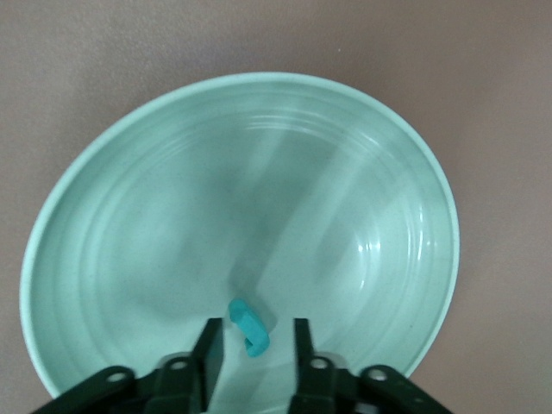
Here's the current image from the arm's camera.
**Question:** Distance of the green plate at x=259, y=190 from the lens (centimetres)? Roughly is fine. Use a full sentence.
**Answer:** The estimated depth of the green plate at x=259, y=190 from the camera is 16 centimetres.

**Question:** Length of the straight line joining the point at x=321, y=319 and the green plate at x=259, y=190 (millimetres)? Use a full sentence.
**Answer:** The straight-line distance between the point at x=321, y=319 and the green plate at x=259, y=190 is 83 millimetres.

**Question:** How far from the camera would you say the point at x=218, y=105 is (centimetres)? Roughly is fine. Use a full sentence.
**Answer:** Seen from the camera, the point at x=218, y=105 lies at a depth of 13 centimetres.

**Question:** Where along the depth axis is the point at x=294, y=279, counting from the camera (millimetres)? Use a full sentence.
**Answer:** In camera coordinates, the point at x=294, y=279 has a depth of 175 millimetres.

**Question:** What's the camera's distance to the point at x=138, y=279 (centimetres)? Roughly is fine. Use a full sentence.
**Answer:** The point at x=138, y=279 is at a depth of 15 centimetres.

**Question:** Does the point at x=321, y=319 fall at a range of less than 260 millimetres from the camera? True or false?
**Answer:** True

